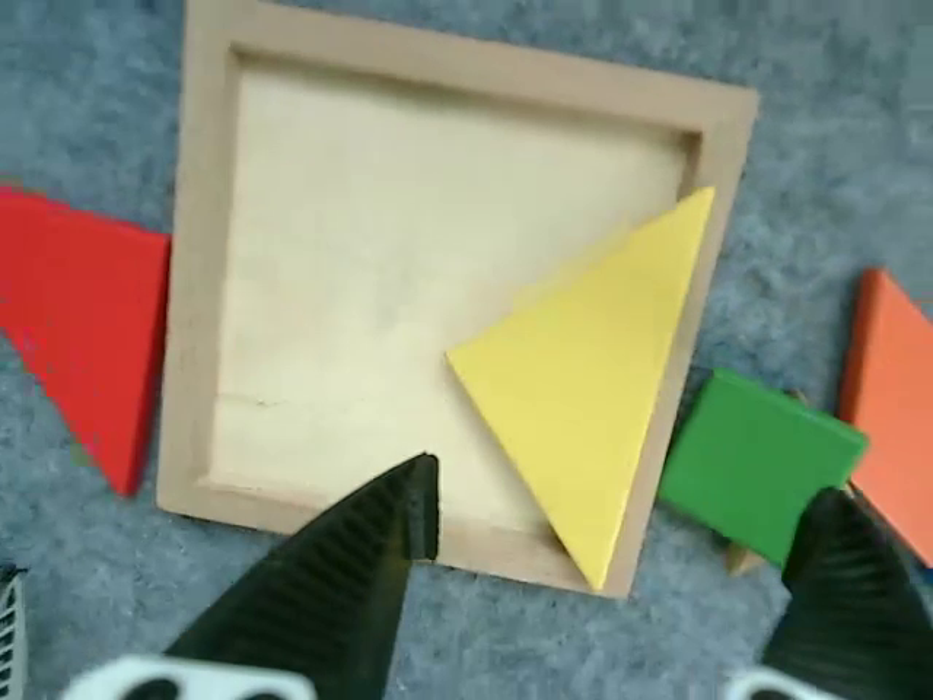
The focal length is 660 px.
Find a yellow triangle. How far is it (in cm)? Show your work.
Location: (583, 394)
Edges: (473, 338), (657, 390)
Size in pixels = sqrt((657 - 473)^2 + (390 - 338)^2) = 191 px
Real size ≈ 4.4 cm
Depth = focal length * real size / size in pixels = 660 * 4.4 / 191 = 15.2 cm
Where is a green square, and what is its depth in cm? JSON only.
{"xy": [750, 460], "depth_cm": 15.1}
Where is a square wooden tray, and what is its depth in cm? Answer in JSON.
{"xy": [203, 290], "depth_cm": 15.6}
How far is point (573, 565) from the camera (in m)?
0.165
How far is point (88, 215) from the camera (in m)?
0.154
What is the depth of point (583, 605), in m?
0.176
